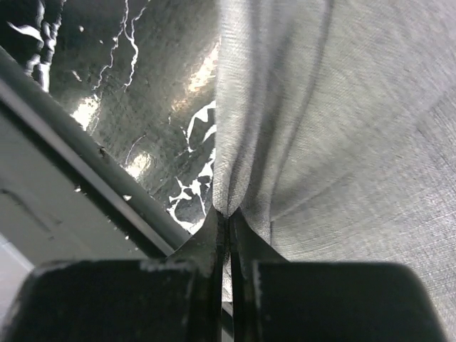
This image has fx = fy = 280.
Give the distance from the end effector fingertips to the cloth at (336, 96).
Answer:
7.7cm.
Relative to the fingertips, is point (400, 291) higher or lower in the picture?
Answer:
Lower.
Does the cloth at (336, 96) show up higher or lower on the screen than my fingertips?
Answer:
Higher.
